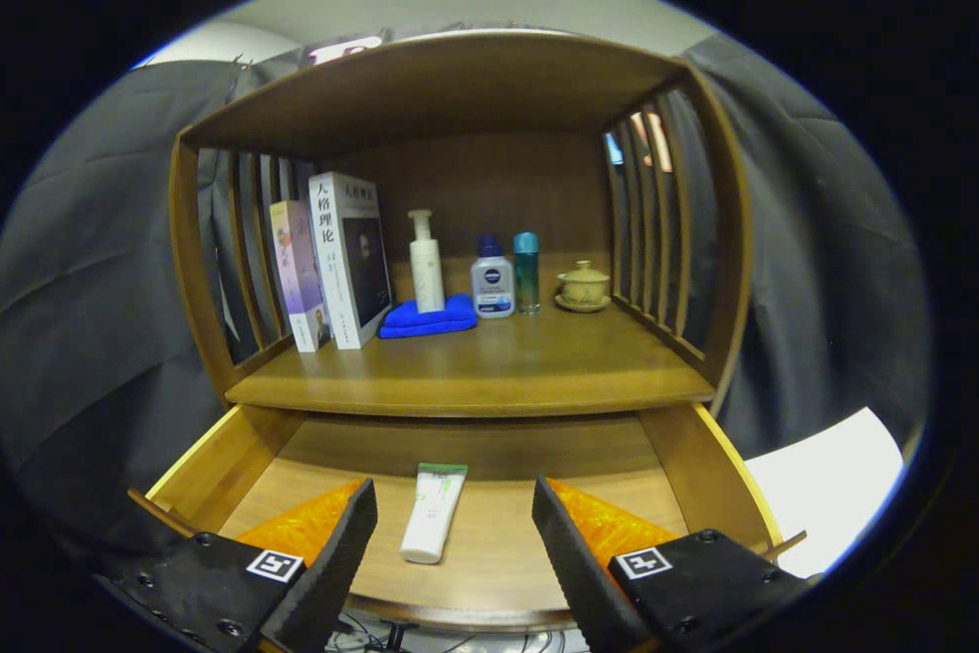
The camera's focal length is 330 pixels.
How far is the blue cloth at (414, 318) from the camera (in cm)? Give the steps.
Actual span: about 12.4 cm
Opposite edges: (383, 322), (472, 311)
Span in pixels = sqrt((472 - 383)^2 + (322 - 311)^2) = 90 px
Distance from the camera = focal length * actual span / span in pixels = 330 * 12.4 / 90 = 45.5 cm
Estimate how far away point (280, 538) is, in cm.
8.0
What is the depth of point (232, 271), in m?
0.735
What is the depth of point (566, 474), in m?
0.321
